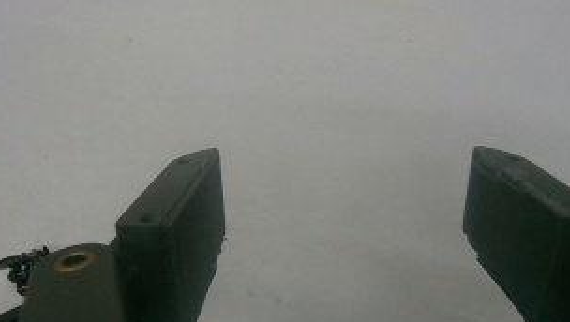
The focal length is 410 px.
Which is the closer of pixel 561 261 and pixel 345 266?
pixel 561 261

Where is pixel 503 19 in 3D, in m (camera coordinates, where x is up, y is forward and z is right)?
(0.069, 0.193, 0.106)

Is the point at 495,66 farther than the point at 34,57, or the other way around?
the point at 34,57

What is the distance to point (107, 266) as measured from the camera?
2.70 inches

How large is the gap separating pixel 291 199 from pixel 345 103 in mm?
51

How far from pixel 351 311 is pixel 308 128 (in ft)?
0.249

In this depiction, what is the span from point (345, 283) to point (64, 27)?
0.203 m

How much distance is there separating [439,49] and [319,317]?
0.133 meters

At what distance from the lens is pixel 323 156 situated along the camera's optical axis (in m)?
0.161

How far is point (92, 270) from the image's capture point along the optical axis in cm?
6.8

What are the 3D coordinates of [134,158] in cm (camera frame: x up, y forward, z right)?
(0.1, 17.2, -6.1)

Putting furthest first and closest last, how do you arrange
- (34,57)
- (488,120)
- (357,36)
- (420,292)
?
1. (34,57)
2. (357,36)
3. (488,120)
4. (420,292)

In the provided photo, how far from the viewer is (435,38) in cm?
19.1

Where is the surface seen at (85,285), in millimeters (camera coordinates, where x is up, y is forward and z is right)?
(-19, 64, -31)

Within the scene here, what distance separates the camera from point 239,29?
0.211 m

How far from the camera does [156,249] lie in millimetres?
71

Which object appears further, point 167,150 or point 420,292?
point 167,150

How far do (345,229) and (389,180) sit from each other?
26mm

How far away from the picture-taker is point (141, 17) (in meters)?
0.227

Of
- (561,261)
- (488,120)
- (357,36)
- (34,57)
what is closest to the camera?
(561,261)

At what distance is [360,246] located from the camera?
13.8cm

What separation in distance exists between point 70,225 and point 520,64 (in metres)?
0.198

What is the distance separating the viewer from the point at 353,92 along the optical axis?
178 mm
